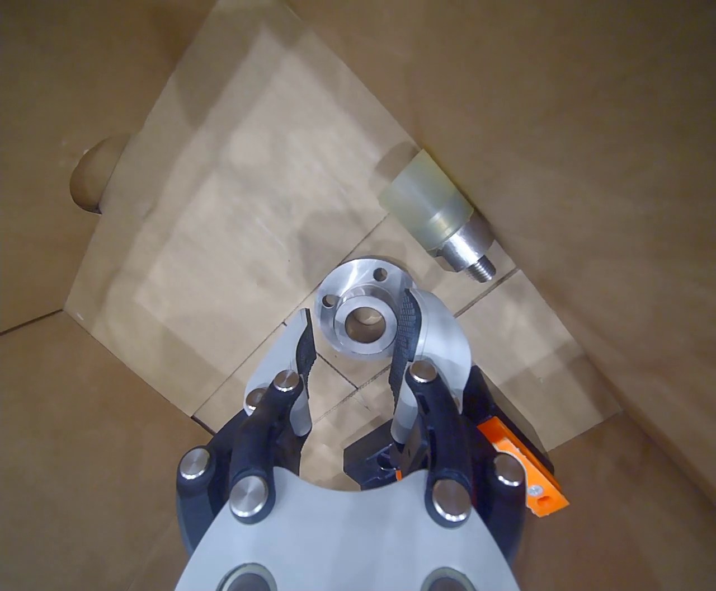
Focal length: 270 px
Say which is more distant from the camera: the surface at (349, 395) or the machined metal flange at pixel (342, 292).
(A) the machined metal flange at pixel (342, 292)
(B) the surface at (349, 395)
B

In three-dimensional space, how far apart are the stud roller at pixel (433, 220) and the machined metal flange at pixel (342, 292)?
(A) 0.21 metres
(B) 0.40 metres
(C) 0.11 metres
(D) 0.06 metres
D

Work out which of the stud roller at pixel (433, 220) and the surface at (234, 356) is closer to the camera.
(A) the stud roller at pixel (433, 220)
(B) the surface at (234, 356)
A

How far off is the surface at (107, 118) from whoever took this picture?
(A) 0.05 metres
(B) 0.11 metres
B

